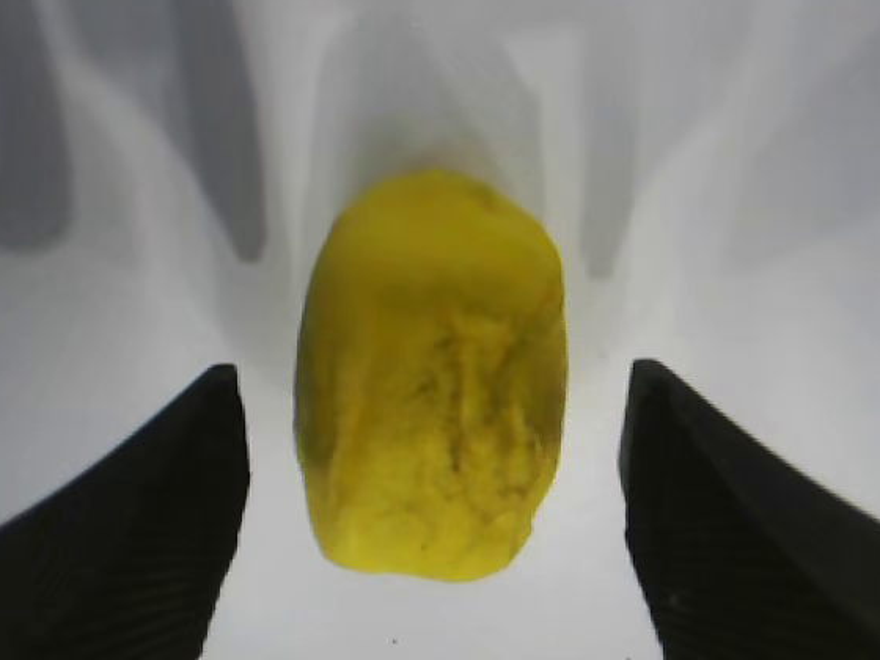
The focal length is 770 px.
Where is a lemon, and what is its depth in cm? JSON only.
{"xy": [431, 377], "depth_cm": 11.3}
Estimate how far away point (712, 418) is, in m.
0.10
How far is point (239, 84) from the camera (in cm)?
14.1
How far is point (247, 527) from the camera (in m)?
0.18
